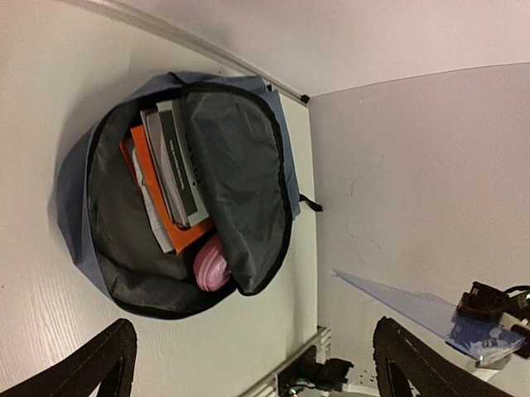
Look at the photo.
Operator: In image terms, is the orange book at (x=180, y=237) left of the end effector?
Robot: yes
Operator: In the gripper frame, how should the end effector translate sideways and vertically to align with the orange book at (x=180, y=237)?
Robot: Move 0.107 m left and 0.129 m down.
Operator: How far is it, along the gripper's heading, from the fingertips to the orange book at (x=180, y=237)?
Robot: Around 0.250 m forward.
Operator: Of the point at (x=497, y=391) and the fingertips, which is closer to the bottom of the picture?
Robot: The point at (x=497, y=391) is nearer the bottom of the picture than the fingertips.
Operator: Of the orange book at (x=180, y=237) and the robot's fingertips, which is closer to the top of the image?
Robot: The orange book at (x=180, y=237) is nearer the top of the image than the robot's fingertips.
